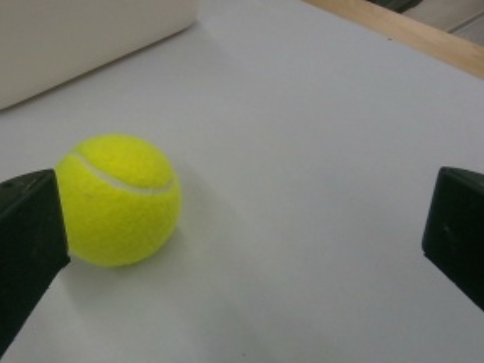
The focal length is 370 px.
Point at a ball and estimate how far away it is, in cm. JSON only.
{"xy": [118, 180], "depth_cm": 16.7}
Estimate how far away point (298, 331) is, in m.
0.18
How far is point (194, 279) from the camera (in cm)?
19.7
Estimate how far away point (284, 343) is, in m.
0.17
